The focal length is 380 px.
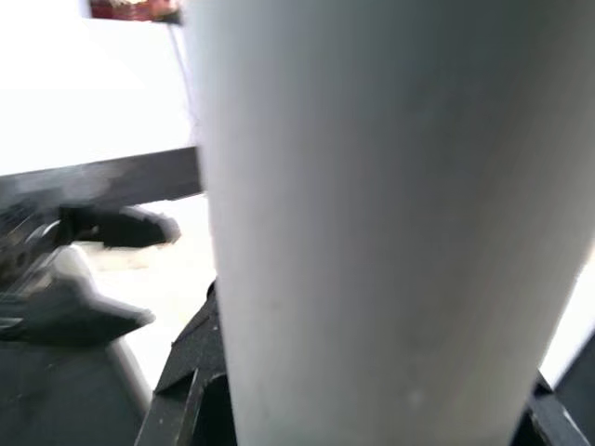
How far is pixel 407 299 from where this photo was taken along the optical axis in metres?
0.044

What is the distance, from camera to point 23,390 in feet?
0.713

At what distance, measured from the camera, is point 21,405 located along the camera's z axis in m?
0.211

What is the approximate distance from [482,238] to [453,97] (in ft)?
0.051

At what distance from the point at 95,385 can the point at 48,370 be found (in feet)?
0.106

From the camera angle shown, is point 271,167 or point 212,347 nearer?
point 271,167

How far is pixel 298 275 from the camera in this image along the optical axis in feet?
0.150

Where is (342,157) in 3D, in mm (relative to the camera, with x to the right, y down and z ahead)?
(5, -6, 39)

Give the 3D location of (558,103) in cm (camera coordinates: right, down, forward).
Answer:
(2.5, -1.1, 3.6)

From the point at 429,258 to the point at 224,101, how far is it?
29 millimetres

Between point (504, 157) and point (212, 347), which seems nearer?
point (504, 157)

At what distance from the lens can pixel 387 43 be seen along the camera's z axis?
34mm

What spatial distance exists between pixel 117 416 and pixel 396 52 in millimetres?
242

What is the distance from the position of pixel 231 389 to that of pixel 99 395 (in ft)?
0.666

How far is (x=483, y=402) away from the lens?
54 mm

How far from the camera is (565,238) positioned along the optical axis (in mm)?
44

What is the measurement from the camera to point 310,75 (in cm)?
3.7

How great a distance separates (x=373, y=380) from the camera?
49mm

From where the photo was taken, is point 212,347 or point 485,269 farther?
point 212,347

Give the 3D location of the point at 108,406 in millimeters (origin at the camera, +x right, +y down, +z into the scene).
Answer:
(-108, 107, 213)

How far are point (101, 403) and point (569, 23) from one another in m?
0.258
